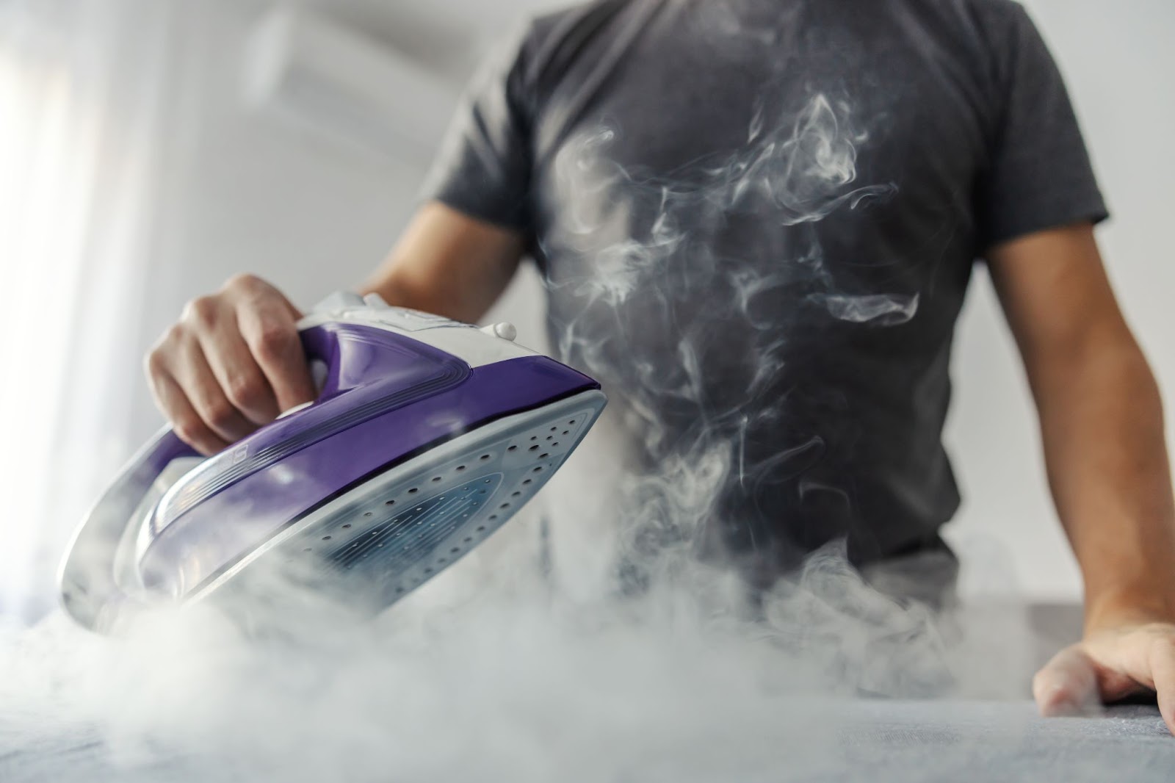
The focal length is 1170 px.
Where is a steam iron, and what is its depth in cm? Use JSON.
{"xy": [342, 473], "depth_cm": 49.5}
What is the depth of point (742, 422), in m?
0.708
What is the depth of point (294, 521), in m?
0.494
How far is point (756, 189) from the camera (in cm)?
72.7
